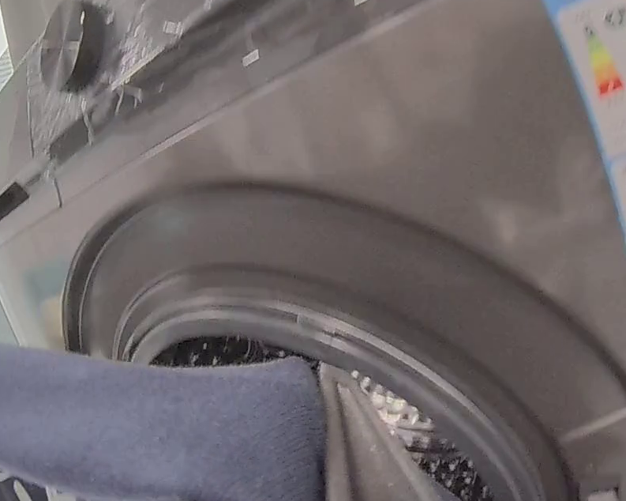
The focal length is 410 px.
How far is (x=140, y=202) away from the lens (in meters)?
0.228

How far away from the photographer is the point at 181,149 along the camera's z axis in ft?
0.648

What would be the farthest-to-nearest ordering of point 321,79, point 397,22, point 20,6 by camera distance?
point 20,6 > point 321,79 > point 397,22

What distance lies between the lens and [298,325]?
214 mm

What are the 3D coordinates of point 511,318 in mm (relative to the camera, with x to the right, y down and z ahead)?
(83, 31, 166)

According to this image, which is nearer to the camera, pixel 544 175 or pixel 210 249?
pixel 544 175

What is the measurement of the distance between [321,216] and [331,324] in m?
0.057

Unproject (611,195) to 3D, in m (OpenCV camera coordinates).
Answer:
(0.106, -0.015, 0.127)

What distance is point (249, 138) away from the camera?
178 mm

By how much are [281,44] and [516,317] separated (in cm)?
15.1

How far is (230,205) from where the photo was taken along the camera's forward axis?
0.670 ft

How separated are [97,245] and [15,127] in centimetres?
11.9

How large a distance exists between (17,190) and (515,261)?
1.132ft

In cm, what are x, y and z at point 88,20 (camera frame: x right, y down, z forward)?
(-12.7, -12.3, 18.4)

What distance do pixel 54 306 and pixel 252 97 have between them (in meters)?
0.283

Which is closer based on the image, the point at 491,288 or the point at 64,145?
the point at 491,288

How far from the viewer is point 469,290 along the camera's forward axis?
0.169 m

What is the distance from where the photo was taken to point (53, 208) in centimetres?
27.0

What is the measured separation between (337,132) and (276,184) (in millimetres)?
39

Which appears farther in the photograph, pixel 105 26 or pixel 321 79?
pixel 105 26

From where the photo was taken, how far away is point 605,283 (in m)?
0.140

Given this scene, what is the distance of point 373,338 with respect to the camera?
20.1 centimetres

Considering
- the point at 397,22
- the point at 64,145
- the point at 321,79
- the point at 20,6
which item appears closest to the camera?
the point at 397,22
